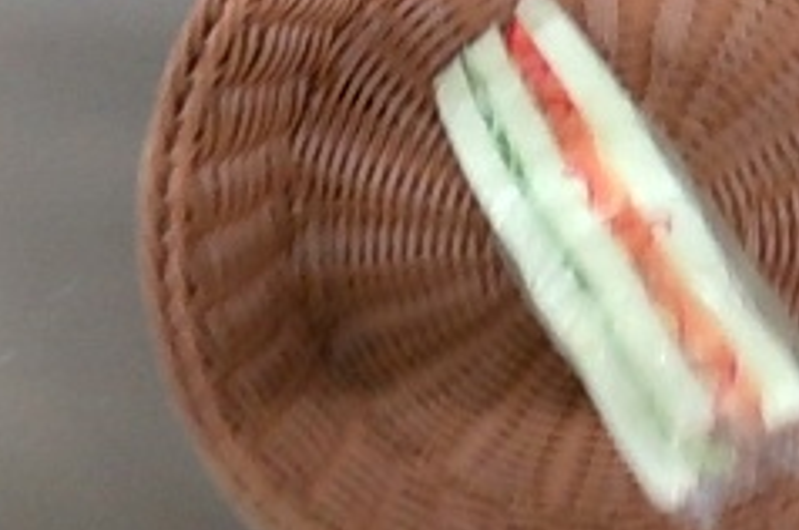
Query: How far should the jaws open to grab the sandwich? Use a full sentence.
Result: In reality, the sandwich is 53 millimeters wide.
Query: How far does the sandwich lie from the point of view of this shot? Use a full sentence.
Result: From the viewpoint of this photo, the sandwich is 343 millimeters away.
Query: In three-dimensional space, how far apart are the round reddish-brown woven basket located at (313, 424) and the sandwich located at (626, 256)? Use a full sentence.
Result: The straight-line distance between the round reddish-brown woven basket and the sandwich is 144 millimeters.
